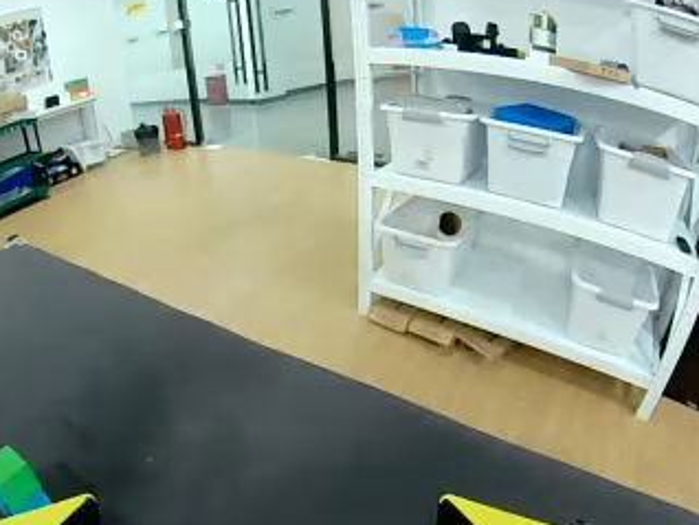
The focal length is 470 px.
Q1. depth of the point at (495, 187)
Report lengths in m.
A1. Its depth is about 1.312 metres.

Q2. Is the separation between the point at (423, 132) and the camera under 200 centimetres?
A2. Yes.

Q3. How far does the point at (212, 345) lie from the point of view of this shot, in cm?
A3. It's about 44.2 centimetres away.

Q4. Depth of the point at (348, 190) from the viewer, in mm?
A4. Roughly 2910 millimetres.

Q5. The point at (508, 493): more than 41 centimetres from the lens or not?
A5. No.

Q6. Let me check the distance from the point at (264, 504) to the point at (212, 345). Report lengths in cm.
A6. They're about 19.6 centimetres apart.

